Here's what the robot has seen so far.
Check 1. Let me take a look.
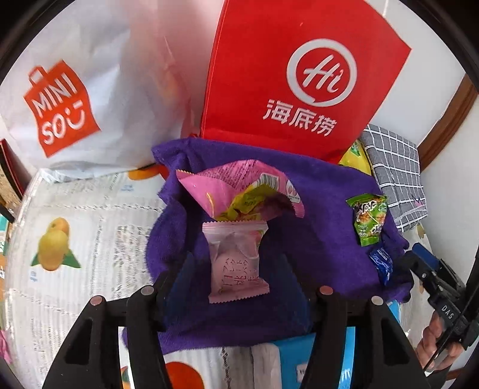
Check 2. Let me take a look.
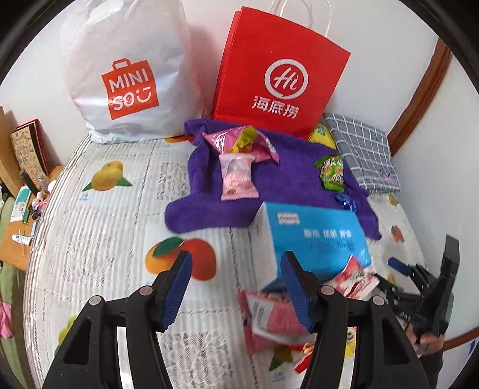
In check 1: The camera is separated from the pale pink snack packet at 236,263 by fourteen centimetres.
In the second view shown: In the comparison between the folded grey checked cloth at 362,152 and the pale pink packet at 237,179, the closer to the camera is the pale pink packet.
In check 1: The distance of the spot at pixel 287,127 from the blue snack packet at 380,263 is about twenty-two centimetres.
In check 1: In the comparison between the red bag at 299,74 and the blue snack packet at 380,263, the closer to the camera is the red bag.
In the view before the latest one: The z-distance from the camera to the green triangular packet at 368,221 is twenty-one centimetres.
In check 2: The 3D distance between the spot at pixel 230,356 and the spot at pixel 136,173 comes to twenty-eight centimetres.
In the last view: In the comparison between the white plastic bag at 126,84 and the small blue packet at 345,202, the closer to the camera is the white plastic bag.
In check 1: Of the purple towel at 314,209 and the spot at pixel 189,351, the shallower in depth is the spot at pixel 189,351.
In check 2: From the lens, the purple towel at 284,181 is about thirty-two centimetres away.
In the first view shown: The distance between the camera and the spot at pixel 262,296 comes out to fifteen centimetres.
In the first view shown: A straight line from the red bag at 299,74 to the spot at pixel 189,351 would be twenty-eight centimetres long.
